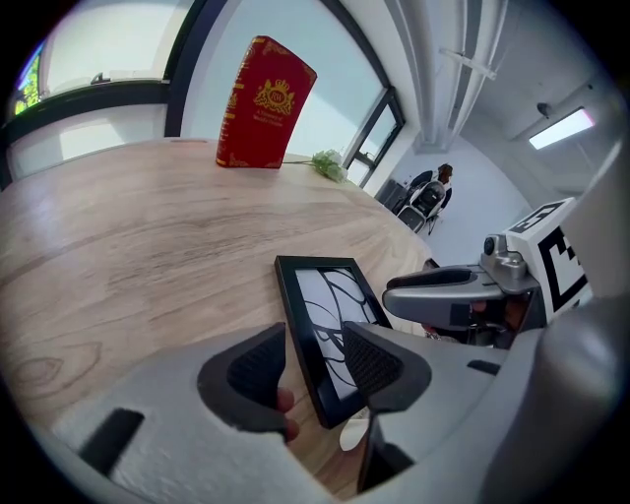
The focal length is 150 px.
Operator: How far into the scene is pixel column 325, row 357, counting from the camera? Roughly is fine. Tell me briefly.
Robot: Estimated at 0.10 metres.
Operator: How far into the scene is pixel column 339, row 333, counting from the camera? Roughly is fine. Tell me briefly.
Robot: About 0.12 metres.
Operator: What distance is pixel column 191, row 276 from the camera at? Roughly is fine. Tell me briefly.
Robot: Depth: 0.11 metres.
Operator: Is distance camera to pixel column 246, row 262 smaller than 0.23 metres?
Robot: Yep
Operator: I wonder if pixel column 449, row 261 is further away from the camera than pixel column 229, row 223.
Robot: Yep
